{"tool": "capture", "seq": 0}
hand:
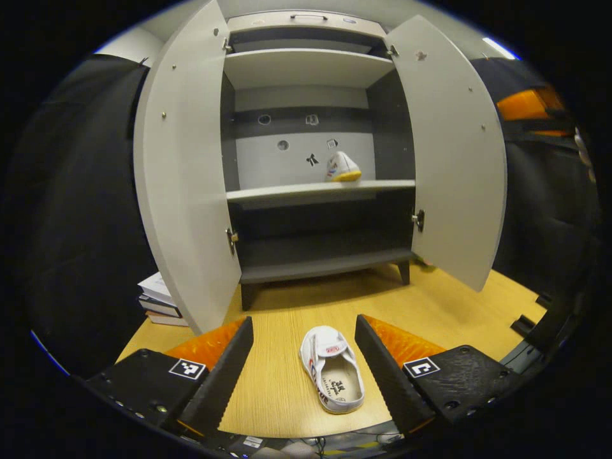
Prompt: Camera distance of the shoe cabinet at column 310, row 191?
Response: 404 mm

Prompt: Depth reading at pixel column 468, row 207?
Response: 293 mm

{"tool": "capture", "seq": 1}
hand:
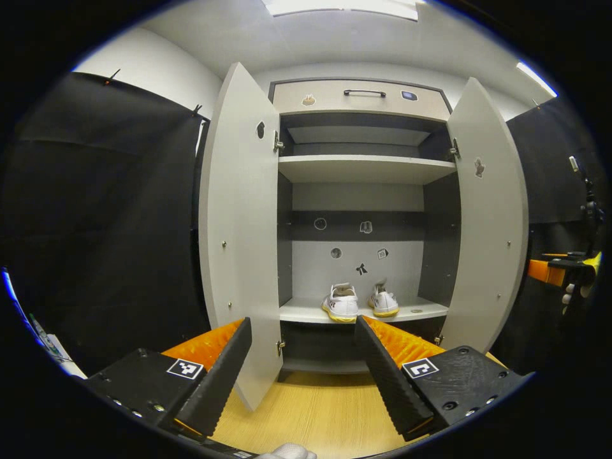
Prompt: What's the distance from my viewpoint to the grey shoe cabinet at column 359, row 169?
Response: 501 mm

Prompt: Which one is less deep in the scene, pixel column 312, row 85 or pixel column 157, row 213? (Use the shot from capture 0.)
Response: pixel column 157, row 213

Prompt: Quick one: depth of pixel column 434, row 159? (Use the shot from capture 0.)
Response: 365 mm

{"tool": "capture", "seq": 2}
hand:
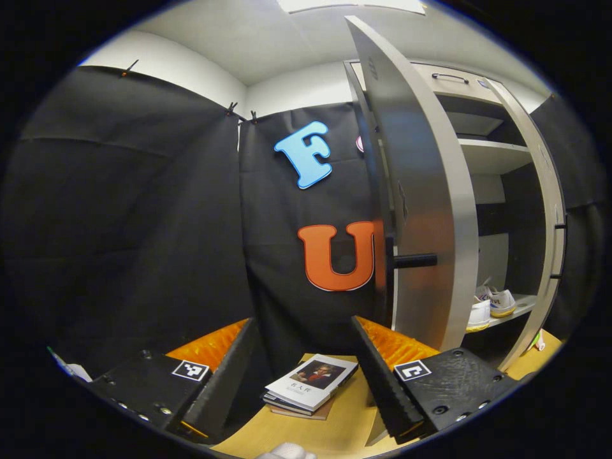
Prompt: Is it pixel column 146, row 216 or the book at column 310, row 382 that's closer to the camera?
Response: the book at column 310, row 382

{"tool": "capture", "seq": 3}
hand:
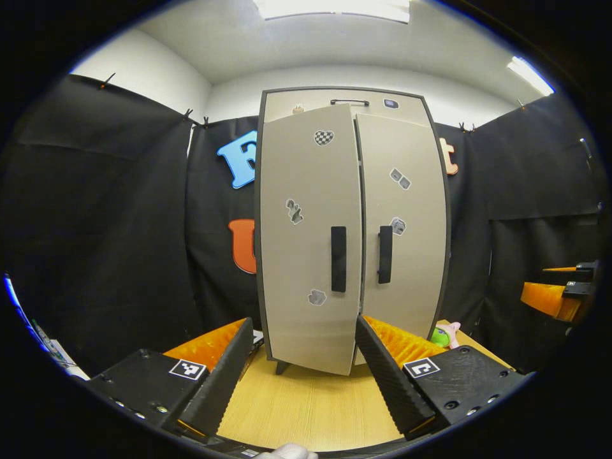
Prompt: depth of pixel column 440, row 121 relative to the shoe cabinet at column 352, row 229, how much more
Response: 686 mm

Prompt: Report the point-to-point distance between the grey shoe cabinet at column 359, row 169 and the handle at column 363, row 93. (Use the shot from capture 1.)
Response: 254 mm

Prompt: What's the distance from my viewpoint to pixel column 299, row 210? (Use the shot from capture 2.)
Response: 945 mm

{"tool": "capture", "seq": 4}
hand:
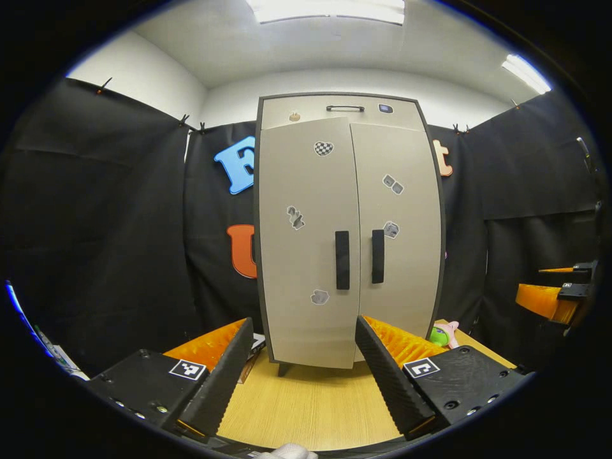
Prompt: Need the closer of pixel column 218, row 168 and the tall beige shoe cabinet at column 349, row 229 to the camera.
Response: the tall beige shoe cabinet at column 349, row 229

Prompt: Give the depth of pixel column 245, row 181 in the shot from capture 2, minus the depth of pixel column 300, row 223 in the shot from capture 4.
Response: 534 mm

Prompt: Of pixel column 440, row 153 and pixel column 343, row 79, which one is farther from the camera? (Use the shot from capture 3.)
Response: pixel column 343, row 79

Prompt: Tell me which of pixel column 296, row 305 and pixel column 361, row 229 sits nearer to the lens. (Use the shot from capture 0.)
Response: pixel column 296, row 305

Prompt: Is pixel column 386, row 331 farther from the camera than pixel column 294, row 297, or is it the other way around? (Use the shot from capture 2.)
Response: pixel column 294, row 297

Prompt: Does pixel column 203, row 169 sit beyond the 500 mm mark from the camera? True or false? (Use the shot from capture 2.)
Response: true

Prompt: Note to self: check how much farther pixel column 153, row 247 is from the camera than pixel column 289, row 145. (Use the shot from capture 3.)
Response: 365 mm

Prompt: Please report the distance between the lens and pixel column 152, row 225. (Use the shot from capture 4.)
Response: 827 mm

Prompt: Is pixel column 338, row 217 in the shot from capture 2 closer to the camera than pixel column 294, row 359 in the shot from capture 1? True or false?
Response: false

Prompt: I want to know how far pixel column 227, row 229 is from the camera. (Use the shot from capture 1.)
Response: 256 mm

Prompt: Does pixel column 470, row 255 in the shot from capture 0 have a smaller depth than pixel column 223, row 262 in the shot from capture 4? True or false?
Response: true

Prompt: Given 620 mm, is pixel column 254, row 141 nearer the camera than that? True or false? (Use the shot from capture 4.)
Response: false

